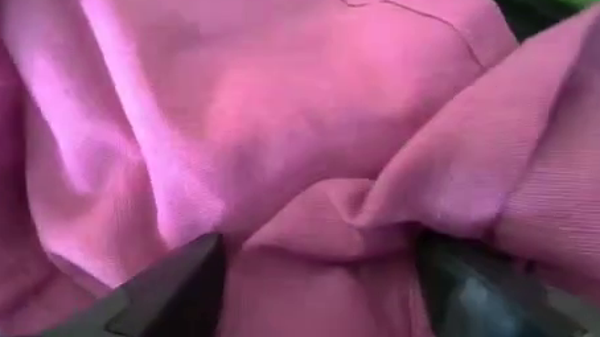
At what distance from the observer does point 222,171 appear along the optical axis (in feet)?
0.317

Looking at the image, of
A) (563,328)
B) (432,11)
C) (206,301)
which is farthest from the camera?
(432,11)

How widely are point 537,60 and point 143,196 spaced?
0.096 m

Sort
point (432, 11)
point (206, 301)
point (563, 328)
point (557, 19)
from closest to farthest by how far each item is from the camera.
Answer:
point (563, 328)
point (206, 301)
point (432, 11)
point (557, 19)

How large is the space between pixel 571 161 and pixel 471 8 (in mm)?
50

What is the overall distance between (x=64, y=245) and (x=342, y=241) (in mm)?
70

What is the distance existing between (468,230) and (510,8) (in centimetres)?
9.6

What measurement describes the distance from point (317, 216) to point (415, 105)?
0.035m

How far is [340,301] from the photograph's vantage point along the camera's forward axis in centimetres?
9.9

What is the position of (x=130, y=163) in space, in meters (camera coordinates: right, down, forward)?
(-0.044, -0.001, 0.109)

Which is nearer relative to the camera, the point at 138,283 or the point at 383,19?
the point at 138,283

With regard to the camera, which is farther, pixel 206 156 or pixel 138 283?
pixel 206 156

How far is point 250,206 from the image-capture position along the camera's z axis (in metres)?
0.099

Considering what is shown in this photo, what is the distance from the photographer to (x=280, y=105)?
0.104 meters

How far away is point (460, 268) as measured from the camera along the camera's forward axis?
8.5cm

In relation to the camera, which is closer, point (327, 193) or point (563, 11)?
point (327, 193)

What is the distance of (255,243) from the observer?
0.329ft

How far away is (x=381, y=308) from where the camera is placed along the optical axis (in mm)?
101

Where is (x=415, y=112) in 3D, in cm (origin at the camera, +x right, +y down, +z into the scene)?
(2.7, -1.3, 10.3)

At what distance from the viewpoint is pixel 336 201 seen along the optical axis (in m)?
0.099

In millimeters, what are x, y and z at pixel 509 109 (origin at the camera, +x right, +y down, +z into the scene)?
(43, -12, 88)

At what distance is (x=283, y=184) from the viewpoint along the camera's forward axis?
3.93 inches

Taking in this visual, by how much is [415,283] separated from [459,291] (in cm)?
2.0
